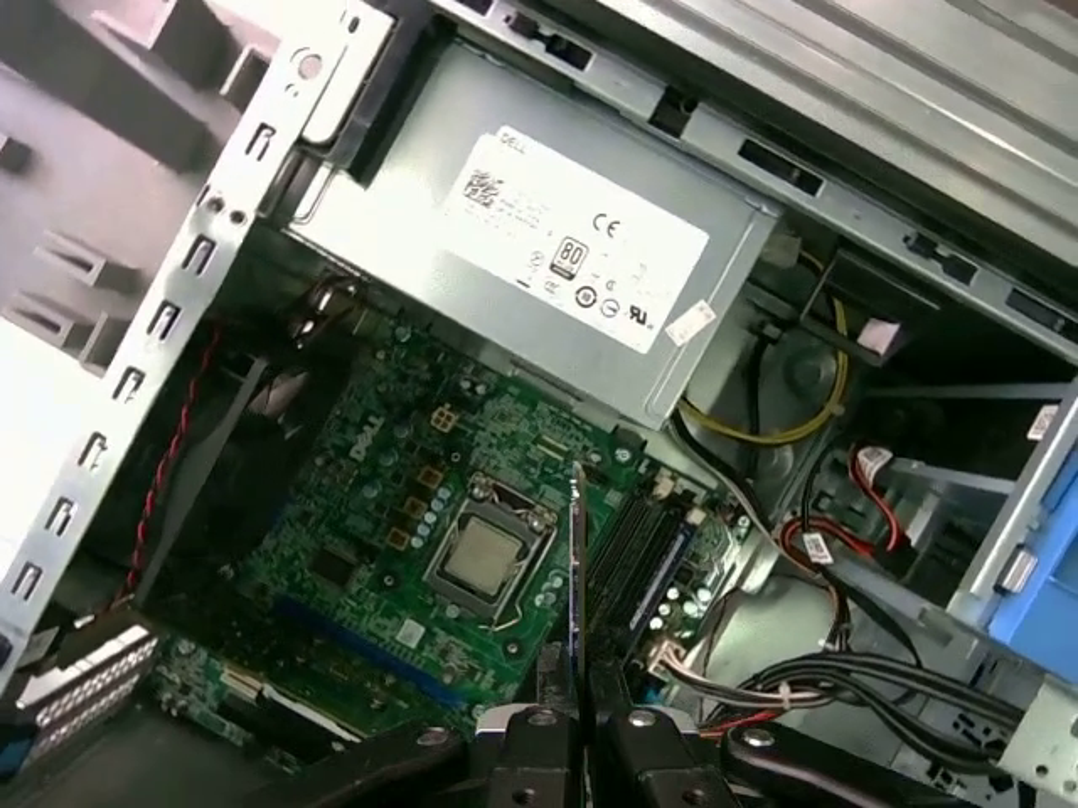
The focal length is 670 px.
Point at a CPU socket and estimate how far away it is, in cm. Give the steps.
Position in the image: (499, 534)
Endpoints: (463, 606), (520, 493)
Apparent size = sqrt((520 - 463)^2 + (606 - 493)^2) = 127 px
True size: about 6.6 cm
Distance = focal length * true size / apparent size = 670 * 6.6 / 127 = 34.8 cm
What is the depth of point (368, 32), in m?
0.195
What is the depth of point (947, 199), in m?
0.188
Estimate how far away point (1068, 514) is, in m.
0.200
